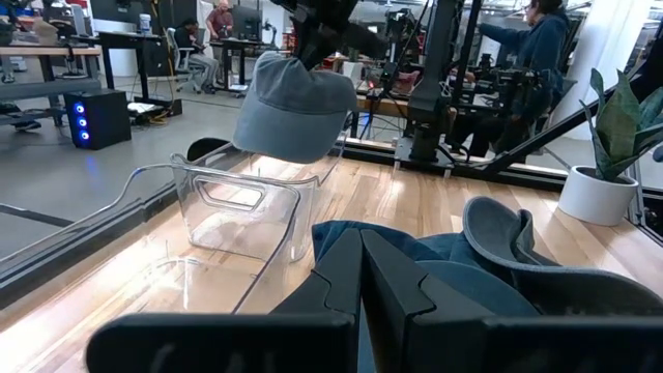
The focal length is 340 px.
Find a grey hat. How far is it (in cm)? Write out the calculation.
Position in the image: (300, 99)
Endpoints: (247, 97), (342, 128)
Size in pixels = sqrt((342 - 247)^2 + (128 - 97)^2) = 100 px
True size: about 14.2 cm
Depth = focal length * true size / size in pixels = 340 * 14.2 / 100 = 48.3 cm
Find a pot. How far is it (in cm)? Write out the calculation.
Position in the image: (595, 200)
Endpoints: (589, 222), (603, 180)
Size in pixels = sqrt((603 - 589)^2 + (222 - 180)^2) = 44 px
True size: about 7.6 cm
Depth = focal length * true size / size in pixels = 340 * 7.6 / 44 = 58.7 cm
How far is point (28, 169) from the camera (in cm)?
260.5
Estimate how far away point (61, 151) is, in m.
3.015
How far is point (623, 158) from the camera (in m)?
0.546
